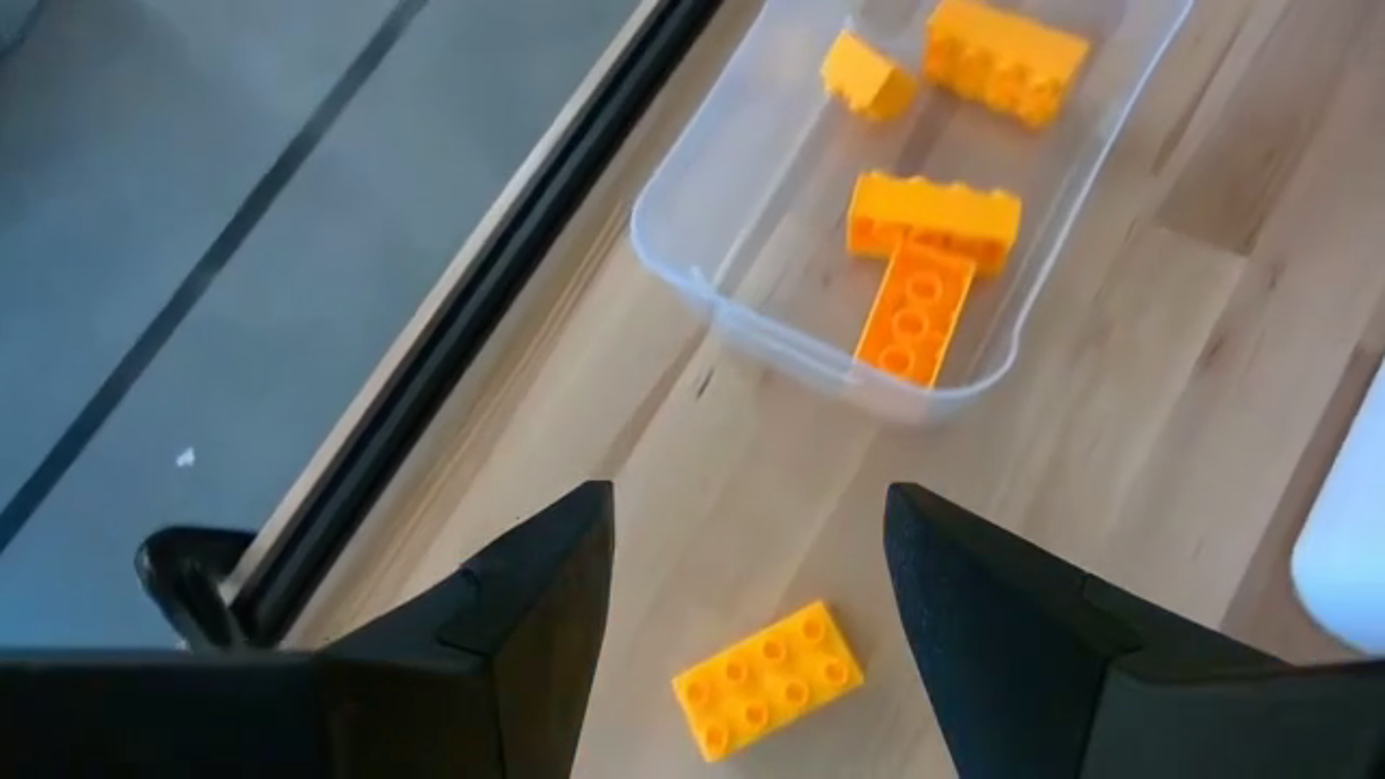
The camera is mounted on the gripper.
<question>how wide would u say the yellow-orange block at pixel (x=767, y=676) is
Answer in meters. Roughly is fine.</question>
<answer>0.03</answer>
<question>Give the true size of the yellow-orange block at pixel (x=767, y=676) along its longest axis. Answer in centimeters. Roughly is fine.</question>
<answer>7</answer>
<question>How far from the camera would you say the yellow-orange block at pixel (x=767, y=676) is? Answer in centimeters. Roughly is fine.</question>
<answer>26</answer>
